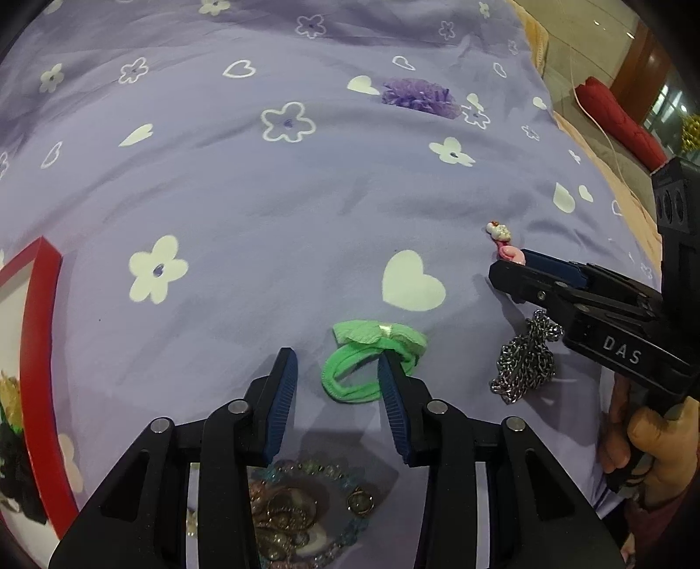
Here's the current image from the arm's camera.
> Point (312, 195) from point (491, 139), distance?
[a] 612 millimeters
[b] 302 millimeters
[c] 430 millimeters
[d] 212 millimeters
d
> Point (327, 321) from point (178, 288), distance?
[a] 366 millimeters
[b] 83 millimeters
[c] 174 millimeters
b
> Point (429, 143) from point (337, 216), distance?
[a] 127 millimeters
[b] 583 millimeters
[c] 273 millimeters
a
